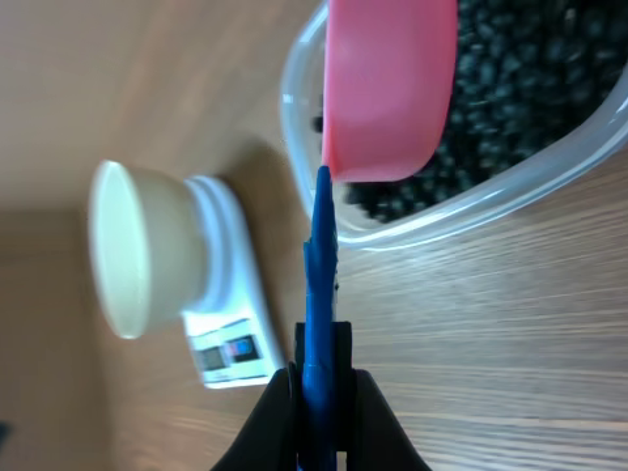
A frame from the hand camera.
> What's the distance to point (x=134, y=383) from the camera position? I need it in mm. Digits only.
787
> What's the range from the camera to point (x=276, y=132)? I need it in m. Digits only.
0.364
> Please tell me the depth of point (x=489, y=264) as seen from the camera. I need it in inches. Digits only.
8.7
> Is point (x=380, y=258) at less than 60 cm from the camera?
Yes
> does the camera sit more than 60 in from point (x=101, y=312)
No
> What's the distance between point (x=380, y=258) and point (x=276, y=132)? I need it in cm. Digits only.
15.1
